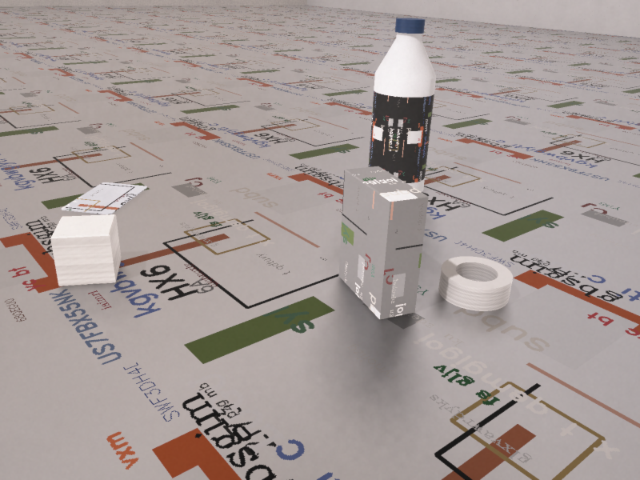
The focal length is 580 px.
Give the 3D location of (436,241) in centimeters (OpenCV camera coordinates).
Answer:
(10.8, 0.1, 54.3)

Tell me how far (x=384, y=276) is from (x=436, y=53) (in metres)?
1.673

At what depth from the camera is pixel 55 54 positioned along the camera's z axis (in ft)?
5.232

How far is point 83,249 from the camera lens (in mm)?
434

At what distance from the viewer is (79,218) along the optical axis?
18.11 inches

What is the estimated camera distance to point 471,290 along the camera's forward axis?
426 millimetres

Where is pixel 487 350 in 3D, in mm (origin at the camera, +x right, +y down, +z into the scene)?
(111, 73, 386)

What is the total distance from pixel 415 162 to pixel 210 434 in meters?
0.413

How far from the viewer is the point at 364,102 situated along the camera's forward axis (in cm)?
112.4

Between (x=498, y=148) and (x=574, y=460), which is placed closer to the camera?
(x=574, y=460)

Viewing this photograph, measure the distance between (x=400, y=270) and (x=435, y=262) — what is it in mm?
109

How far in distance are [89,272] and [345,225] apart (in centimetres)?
19.8

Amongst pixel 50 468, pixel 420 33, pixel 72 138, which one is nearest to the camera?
pixel 50 468

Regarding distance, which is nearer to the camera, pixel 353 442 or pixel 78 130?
pixel 353 442

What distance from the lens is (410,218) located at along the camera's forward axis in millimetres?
389

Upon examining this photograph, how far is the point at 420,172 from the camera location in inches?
25.52

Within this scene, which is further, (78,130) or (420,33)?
(78,130)

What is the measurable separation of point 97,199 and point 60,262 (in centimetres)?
18.8

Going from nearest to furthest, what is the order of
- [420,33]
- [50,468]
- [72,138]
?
[50,468] → [420,33] → [72,138]

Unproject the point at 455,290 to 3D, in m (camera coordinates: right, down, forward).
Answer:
(0.101, 0.037, 0.433)

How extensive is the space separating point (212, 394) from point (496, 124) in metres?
0.803

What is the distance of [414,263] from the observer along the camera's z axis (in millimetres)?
406

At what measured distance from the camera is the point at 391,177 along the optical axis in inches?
16.56
